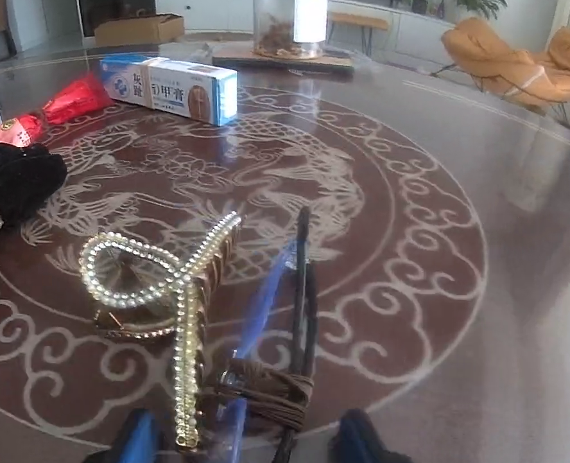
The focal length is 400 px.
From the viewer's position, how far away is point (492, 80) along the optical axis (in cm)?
157.8

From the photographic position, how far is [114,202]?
0.21 m

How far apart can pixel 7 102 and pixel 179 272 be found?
1.433 feet

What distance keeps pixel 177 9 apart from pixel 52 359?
3.26 metres

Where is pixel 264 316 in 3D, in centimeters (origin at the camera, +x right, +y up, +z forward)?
(-0.8, -3.4, 15.7)

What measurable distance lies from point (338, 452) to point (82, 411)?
0.301ft

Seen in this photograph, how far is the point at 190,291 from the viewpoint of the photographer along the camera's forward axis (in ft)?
0.44

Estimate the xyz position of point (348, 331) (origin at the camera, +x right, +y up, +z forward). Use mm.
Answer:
(26, -39, 154)

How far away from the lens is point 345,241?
0.645ft

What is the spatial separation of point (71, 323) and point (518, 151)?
1.257 feet

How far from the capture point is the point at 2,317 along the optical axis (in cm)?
14.5

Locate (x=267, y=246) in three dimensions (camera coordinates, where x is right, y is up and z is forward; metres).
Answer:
(-0.008, -0.007, 0.190)

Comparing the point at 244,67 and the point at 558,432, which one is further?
the point at 244,67

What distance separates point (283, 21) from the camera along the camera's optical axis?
0.41m

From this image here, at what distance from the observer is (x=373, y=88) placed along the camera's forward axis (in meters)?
0.40

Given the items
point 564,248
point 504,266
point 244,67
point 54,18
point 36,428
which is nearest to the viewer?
point 36,428

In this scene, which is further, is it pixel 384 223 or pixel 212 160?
pixel 212 160

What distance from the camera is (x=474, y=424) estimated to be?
124 millimetres

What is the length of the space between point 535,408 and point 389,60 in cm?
277.9

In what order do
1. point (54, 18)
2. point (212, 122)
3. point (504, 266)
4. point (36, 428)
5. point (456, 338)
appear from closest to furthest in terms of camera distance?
1. point (36, 428)
2. point (456, 338)
3. point (504, 266)
4. point (212, 122)
5. point (54, 18)

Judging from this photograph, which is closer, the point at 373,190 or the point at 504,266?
the point at 504,266

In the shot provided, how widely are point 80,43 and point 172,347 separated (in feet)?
13.10

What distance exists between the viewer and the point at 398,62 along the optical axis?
8.199 feet
